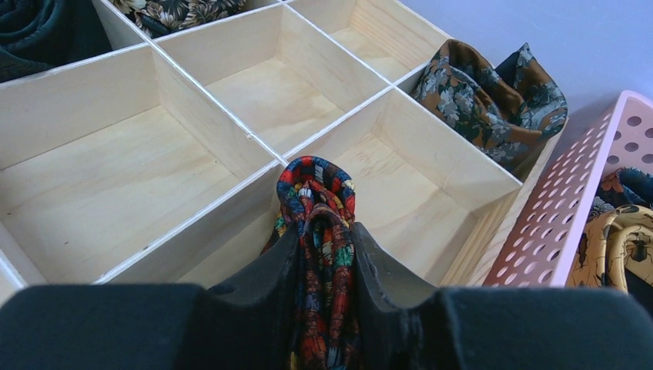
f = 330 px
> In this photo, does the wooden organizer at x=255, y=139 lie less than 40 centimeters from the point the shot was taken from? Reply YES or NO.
YES
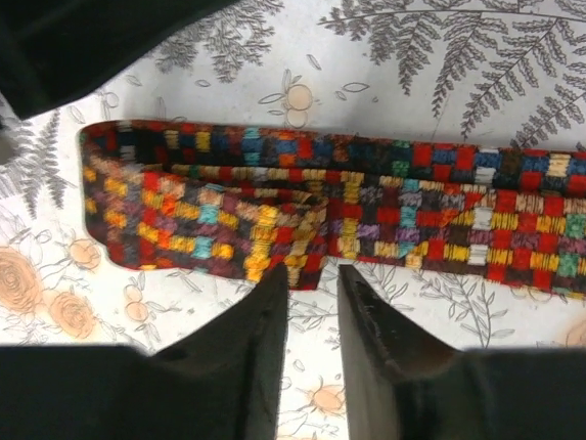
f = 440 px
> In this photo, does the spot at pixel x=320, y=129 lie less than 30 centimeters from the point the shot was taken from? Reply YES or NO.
YES
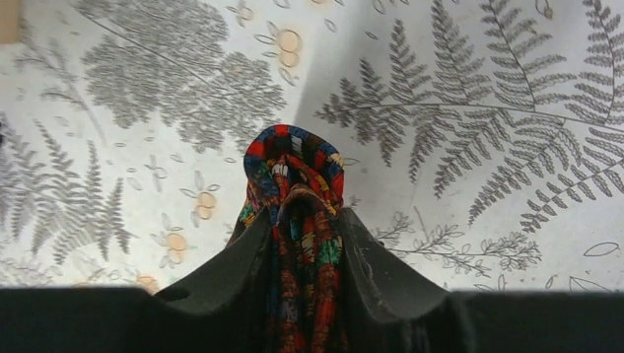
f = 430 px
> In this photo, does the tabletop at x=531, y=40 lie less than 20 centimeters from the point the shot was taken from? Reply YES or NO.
YES
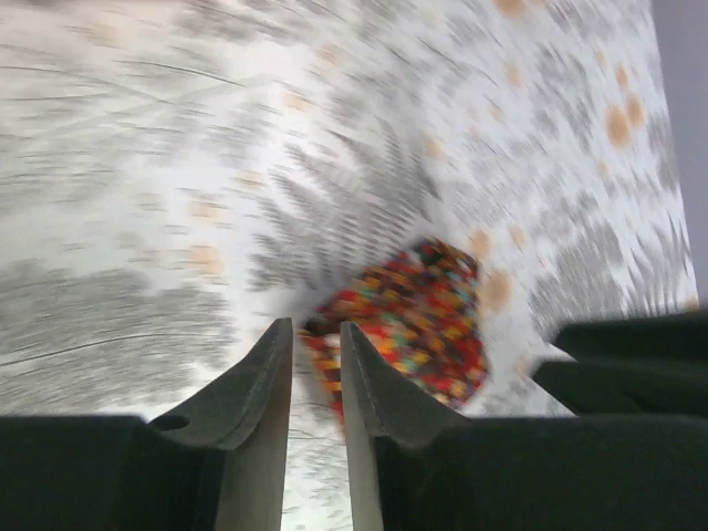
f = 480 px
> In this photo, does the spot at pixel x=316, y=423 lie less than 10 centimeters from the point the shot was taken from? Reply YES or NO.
NO
